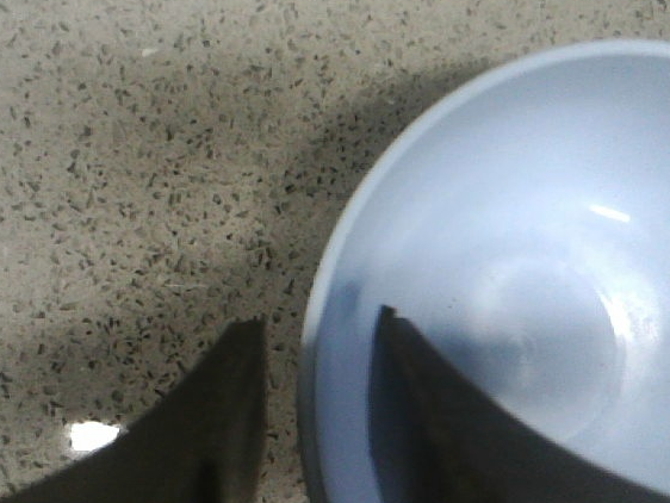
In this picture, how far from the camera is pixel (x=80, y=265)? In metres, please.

0.151 m

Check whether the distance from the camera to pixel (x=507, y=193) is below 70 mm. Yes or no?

no

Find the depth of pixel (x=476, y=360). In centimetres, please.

16.1 cm

